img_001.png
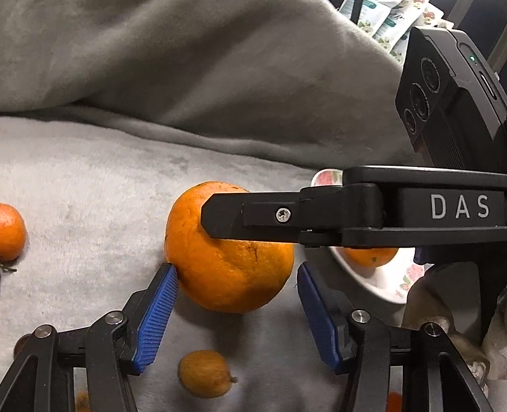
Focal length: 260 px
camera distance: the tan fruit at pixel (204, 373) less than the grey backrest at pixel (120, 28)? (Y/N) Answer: Y
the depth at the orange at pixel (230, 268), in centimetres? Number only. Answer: 11.3
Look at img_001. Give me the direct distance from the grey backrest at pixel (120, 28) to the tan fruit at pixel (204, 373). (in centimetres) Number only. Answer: 24.2
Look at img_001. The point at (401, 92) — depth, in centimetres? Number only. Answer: 13.9
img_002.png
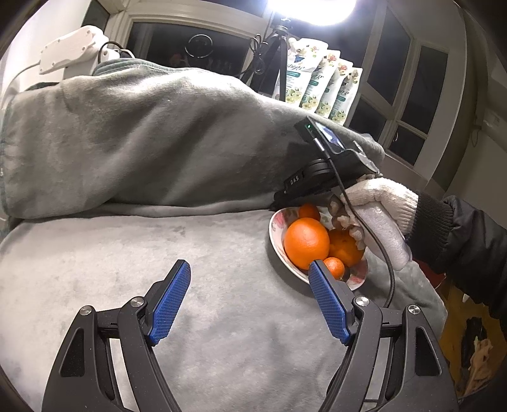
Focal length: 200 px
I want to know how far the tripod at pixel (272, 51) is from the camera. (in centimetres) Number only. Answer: 28.6
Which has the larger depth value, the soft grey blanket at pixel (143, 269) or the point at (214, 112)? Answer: point at (214, 112)
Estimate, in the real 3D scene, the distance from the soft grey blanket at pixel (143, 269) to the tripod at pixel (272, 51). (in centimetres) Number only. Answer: 42.7
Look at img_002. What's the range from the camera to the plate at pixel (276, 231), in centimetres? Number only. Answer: 28.5
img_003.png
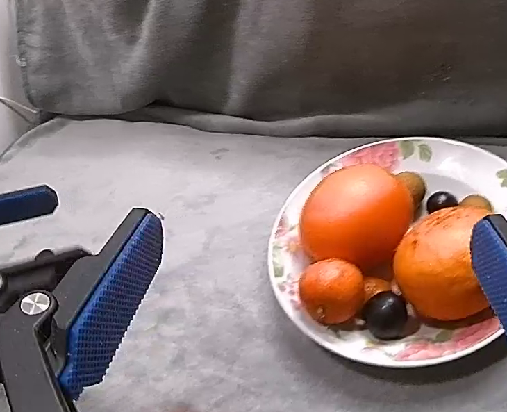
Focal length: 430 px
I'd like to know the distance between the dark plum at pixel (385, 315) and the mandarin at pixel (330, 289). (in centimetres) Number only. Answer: 3.4
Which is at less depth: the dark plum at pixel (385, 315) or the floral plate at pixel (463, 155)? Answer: dark plum
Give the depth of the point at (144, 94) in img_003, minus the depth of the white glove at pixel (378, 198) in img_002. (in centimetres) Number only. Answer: 26.7
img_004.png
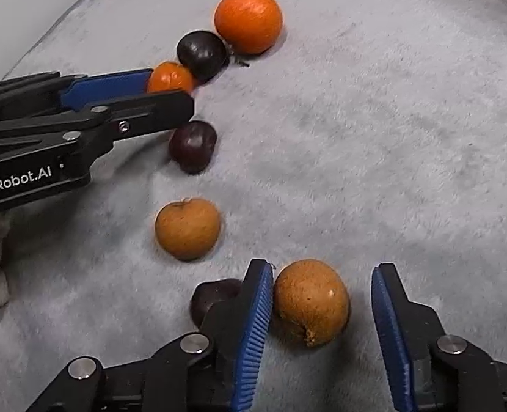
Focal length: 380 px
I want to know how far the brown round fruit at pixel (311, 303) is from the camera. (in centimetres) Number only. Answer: 11.7
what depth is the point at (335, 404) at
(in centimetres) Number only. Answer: 12.0
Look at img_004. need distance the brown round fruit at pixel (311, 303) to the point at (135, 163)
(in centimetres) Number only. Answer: 11.8
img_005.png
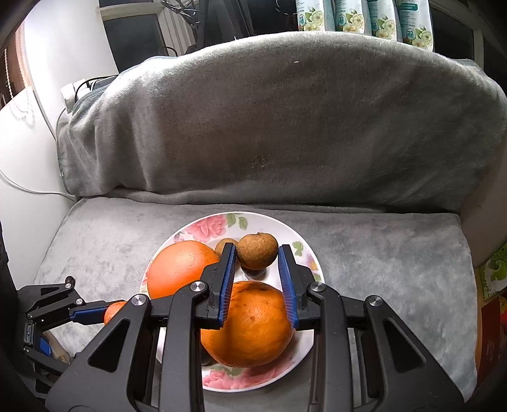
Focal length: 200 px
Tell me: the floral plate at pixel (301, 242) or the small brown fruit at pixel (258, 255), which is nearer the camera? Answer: small brown fruit
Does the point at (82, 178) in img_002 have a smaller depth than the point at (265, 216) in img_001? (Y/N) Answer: N
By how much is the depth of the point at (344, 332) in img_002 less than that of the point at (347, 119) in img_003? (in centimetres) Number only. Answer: 31.5
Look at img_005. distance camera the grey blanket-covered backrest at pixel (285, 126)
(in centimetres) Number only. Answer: 17.2
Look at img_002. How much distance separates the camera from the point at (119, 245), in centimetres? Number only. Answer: 20.6
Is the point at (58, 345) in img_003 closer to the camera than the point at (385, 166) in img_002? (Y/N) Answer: Y
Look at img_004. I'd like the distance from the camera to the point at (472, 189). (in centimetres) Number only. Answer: 13.3
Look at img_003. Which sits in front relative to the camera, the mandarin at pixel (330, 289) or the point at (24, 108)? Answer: mandarin at pixel (330, 289)
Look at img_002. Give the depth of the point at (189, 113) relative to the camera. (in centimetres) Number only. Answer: 21.2
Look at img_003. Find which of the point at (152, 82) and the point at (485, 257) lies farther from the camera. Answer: point at (152, 82)
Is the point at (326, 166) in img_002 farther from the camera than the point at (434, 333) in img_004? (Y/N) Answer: Y
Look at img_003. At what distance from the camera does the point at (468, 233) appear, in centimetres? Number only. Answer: 20.0
